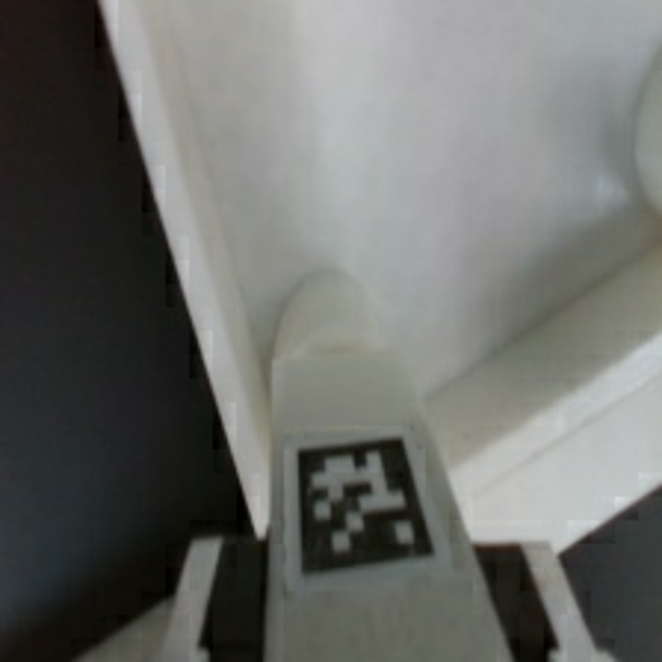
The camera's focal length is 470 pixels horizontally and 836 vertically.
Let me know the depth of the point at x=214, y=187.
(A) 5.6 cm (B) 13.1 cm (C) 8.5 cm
(B) 13.1 cm
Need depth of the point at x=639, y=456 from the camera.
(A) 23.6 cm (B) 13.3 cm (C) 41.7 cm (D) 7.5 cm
(B) 13.3 cm
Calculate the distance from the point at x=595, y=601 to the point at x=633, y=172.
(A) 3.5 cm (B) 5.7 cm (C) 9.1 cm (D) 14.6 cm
(C) 9.1 cm
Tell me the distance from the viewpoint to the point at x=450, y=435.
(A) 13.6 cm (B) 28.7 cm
(A) 13.6 cm
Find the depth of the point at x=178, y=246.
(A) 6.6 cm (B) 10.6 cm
(B) 10.6 cm
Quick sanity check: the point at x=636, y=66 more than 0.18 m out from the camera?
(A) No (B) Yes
(A) No
